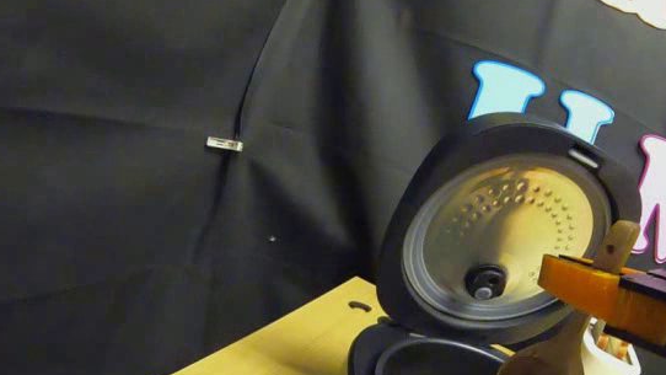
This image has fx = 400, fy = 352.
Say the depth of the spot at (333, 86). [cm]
about 96.6 cm
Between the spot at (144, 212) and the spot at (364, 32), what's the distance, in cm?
about 70.9 cm
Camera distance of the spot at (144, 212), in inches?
about 30.4 in
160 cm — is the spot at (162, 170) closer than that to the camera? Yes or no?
yes
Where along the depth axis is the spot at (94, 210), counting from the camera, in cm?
about 65.5 cm
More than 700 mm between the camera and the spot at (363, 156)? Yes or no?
yes
